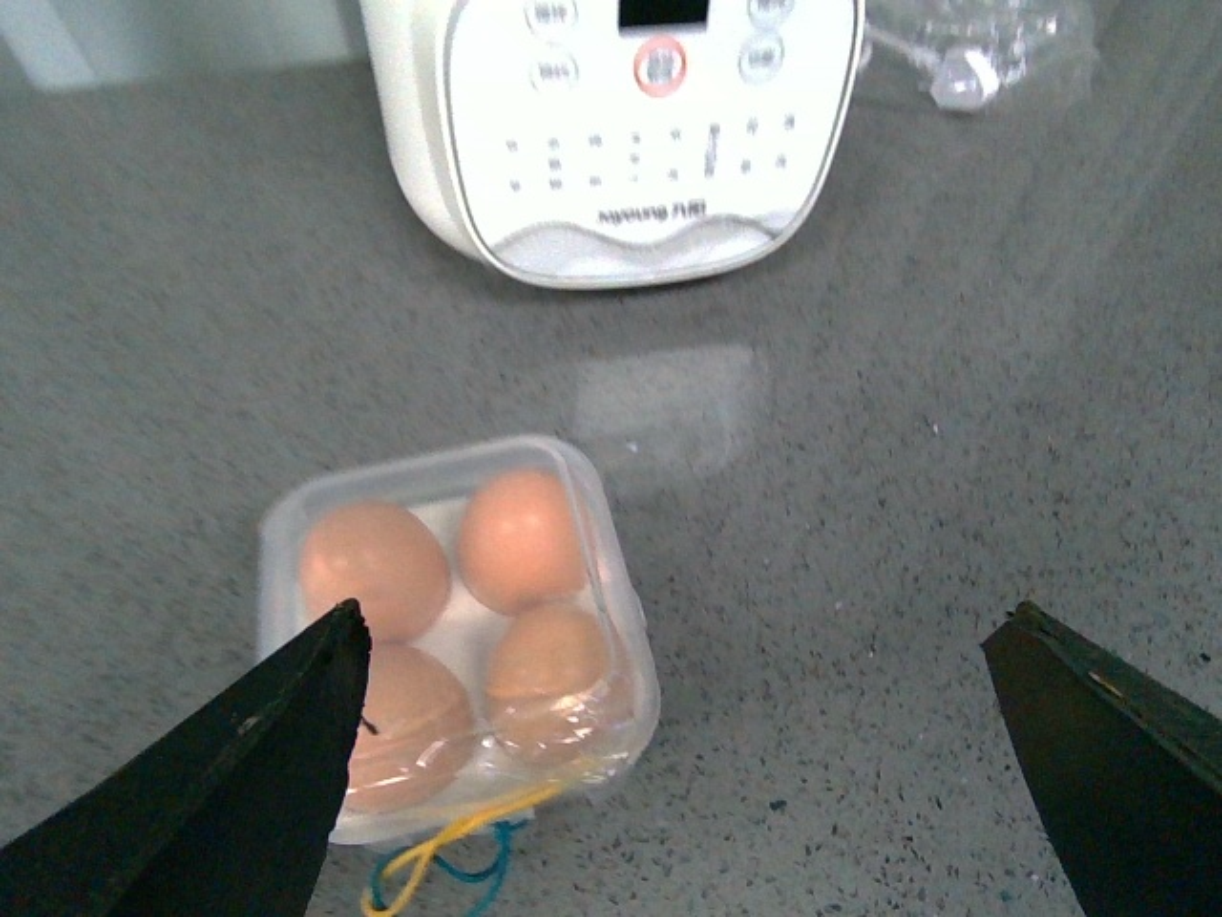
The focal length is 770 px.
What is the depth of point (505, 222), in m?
0.298
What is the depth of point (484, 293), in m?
0.357
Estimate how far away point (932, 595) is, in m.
0.269
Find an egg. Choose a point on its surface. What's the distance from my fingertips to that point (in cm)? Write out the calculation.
Where the fingertips would meet: pixel (677, 631), depth ≈ 10.2 cm
Egg: pixel (367, 553), depth ≈ 20.4 cm
Forward = object depth − fingertip depth = 20.4 − 10.2 = 10.2 cm
Right of the fingertips ≈ -7.4 cm
Down from the fingertips ≈ 0.1 cm
Straight-line distance = √(forward² + right² + down²) = √(10.2² + (-7.4)² + 0.1²) = 12.6 cm
